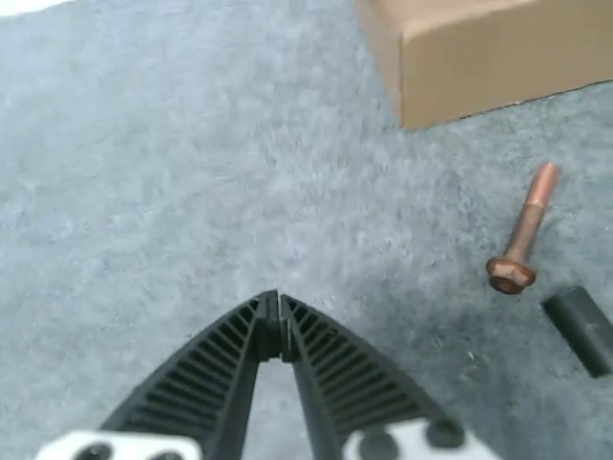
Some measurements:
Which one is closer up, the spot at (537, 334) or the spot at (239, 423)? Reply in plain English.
The spot at (239, 423) is the nearer one.

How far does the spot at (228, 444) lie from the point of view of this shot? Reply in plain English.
3.4 in or so.

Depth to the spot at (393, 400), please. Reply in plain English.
Its depth is about 3.4 in.

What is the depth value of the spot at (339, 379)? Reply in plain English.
The spot at (339, 379) sits about 3.7 in away.

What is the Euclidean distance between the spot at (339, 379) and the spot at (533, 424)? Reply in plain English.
5.0 in

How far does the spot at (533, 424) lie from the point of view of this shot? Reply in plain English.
6.9 in from the camera.

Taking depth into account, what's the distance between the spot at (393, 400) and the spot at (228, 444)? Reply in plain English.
Roughly 1.3 in.

